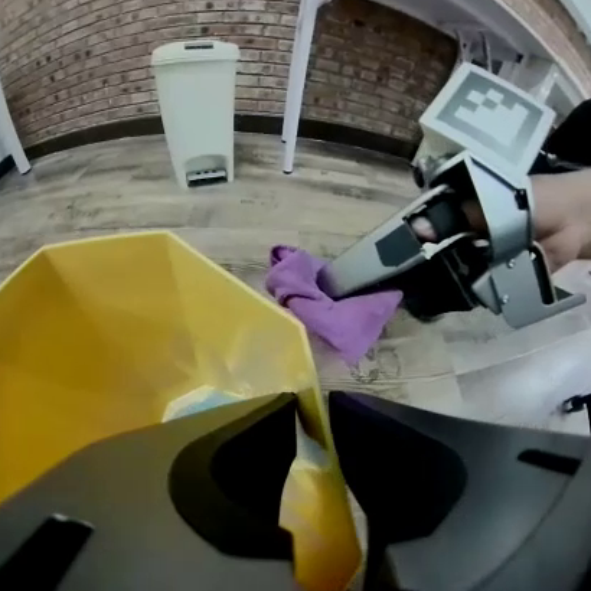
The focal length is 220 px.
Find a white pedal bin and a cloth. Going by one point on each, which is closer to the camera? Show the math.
White pedal bin: at (195, 108), depth: about 40.6 cm
Cloth: at (326, 303), depth: about 15.3 cm
Comparison: 15.3 < 40.6
Closer: cloth
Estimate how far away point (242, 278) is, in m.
0.443
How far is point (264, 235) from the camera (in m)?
0.527
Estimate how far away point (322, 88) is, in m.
0.821
